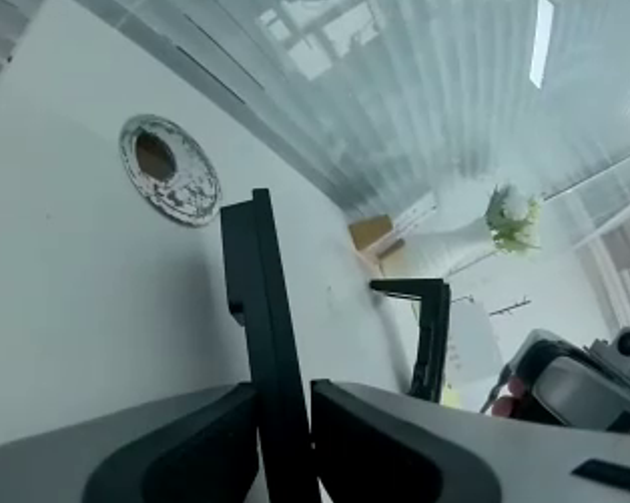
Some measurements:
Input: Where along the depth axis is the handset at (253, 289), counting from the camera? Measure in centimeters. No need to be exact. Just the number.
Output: 11
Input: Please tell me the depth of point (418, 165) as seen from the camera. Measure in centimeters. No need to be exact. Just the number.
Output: 45
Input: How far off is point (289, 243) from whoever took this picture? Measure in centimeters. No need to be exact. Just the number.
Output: 25
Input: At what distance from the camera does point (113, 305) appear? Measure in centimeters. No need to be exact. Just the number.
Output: 9
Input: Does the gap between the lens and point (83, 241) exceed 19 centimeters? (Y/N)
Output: N
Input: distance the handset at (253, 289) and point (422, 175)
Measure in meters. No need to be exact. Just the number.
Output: 0.45
